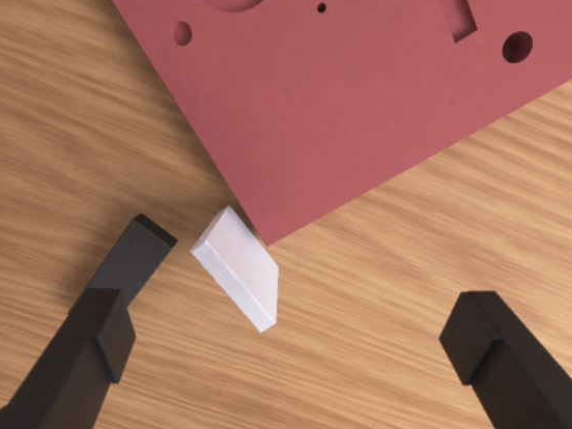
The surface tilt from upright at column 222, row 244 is 0°.
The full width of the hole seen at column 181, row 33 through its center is 1 cm.
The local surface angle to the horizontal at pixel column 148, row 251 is 0°.
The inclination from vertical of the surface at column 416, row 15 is 90°.
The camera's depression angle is 76°.
